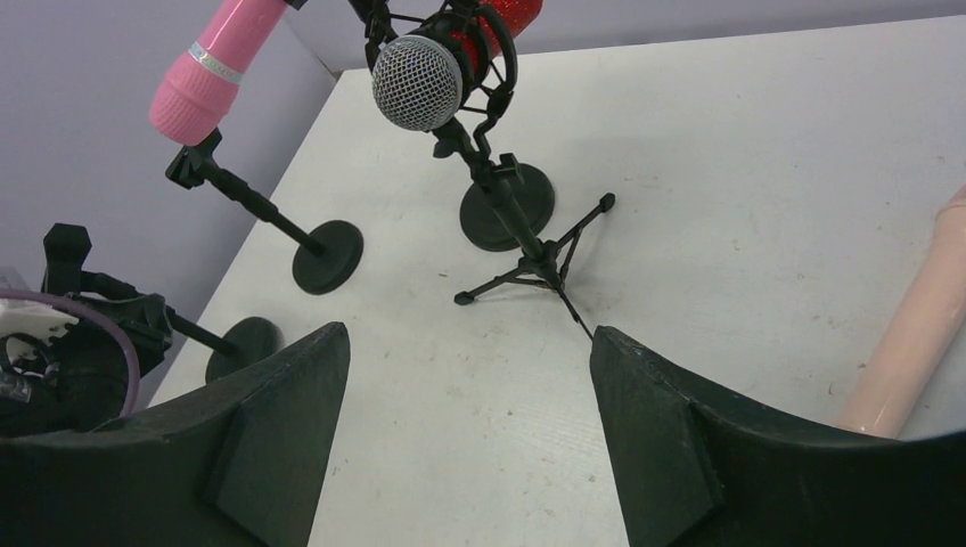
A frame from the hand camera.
Dragging the pink plastic toy microphone located at 927,319 to the right in the image: toward the centre or away from the centre?
away from the centre

Seen by the camera, which item is not farther right, the pink plastic toy microphone located at 927,319 or the glossy pink plastic microphone located at 196,94?
the glossy pink plastic microphone

For the glossy pink plastic microphone located at 196,94 to switch to the other side of the gripper, must it move right or left in the camera's view?
right

